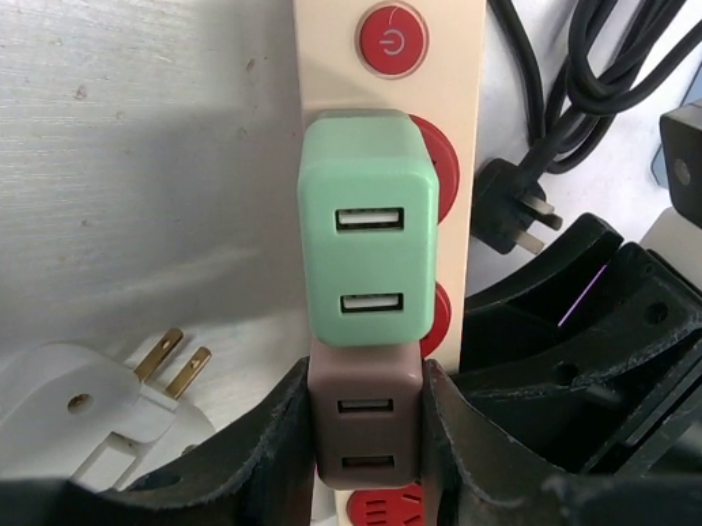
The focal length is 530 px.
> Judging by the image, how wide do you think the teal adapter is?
26 millimeters
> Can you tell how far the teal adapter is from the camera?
98 millimeters
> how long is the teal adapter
52 millimeters
